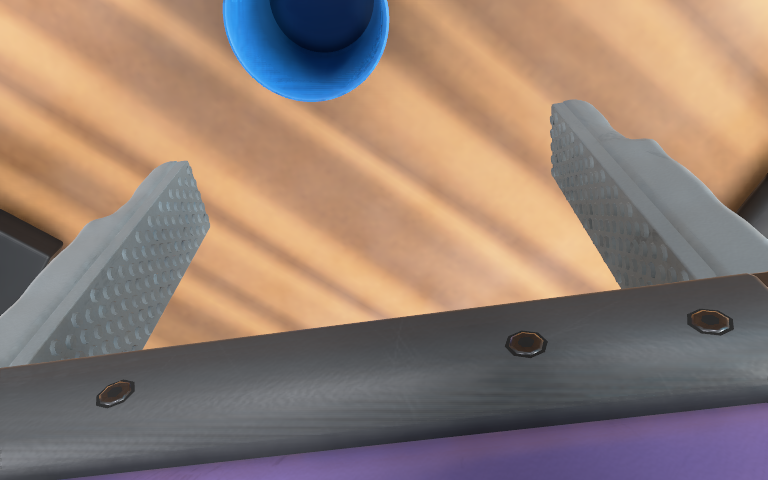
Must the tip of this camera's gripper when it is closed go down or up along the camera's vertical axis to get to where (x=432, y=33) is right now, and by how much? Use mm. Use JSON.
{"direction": "up", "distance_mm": 75}

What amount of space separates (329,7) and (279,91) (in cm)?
6.2

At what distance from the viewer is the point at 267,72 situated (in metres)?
0.231

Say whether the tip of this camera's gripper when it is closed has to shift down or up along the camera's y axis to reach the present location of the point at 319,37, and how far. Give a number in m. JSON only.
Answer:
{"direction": "up", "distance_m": 0.070}

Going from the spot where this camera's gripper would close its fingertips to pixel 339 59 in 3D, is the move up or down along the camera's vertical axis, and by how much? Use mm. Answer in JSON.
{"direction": "up", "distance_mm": 57}

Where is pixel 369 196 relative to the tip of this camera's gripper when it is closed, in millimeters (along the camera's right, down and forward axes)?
(-4, -1, 135)

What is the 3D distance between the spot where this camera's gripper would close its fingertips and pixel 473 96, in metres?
0.128

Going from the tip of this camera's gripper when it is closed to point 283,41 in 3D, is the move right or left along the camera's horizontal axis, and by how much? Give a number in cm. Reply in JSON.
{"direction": "left", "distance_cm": 4.1}

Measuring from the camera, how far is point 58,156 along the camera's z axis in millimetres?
310

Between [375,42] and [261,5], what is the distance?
0.188 feet

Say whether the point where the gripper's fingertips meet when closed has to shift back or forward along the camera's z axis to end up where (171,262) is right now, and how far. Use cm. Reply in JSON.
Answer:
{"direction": "back", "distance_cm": 2.2}

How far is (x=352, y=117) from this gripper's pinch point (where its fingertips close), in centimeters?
12.1

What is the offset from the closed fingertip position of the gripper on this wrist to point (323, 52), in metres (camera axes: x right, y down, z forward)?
(-0.024, -0.065, 0.089)

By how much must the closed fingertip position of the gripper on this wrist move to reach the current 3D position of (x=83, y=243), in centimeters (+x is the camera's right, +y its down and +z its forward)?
(-6.7, 2.3, -4.5)

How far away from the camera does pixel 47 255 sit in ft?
1.050

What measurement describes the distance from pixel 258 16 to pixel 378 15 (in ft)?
0.168

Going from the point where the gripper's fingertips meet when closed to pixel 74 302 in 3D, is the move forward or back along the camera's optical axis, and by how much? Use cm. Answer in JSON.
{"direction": "back", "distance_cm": 6.7}

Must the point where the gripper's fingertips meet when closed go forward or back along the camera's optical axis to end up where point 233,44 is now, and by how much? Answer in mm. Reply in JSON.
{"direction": "forward", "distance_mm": 33}

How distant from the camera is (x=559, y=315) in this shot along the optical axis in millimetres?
72

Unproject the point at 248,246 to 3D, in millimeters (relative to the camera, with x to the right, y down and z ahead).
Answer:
(-77, 4, 336)
